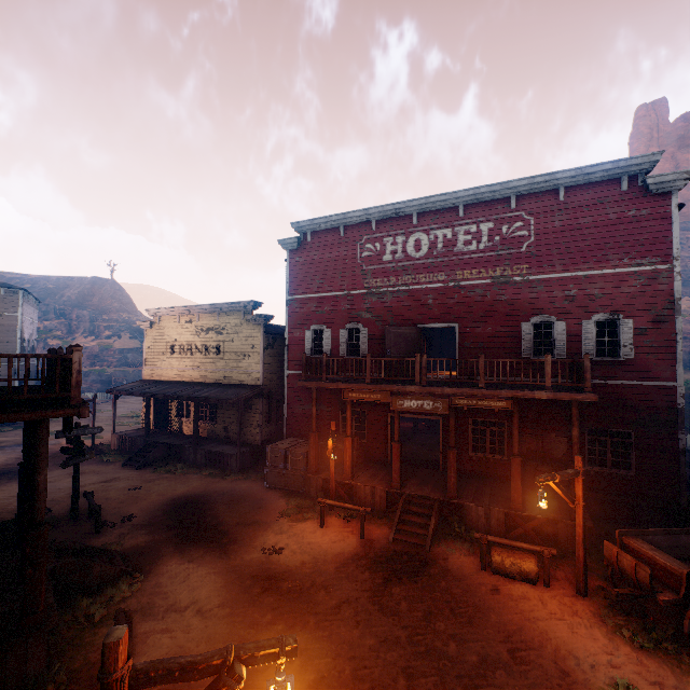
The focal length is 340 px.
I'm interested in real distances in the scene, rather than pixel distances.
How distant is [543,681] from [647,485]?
887cm

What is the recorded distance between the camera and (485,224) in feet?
47.2

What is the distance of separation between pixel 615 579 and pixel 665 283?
376 inches

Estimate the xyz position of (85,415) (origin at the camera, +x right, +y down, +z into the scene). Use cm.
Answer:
(-487, 133, 648)

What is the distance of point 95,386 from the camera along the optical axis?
4466cm

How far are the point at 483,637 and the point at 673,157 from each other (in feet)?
330

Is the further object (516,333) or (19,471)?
(516,333)

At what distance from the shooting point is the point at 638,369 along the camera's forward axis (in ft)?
39.5

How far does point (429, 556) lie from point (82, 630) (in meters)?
8.51

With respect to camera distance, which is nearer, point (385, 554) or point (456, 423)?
point (385, 554)

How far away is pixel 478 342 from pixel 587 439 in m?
5.15

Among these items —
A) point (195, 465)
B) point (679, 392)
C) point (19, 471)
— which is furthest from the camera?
point (195, 465)

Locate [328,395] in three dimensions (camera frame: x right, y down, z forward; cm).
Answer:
(-84, 251, 1728)

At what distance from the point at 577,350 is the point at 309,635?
12.4 m

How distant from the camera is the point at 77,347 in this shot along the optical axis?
6535 mm

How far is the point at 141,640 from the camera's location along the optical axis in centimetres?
704

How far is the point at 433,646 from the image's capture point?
6.97 metres

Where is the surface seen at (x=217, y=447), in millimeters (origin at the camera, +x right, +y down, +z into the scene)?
(-6712, 5409, 18125)

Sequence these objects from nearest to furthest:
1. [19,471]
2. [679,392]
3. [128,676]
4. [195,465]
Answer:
[128,676]
[19,471]
[679,392]
[195,465]

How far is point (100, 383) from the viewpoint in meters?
45.2

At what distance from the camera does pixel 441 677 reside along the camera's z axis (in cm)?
629

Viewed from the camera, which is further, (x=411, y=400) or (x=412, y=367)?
(x=412, y=367)

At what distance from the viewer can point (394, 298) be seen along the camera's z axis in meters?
16.0
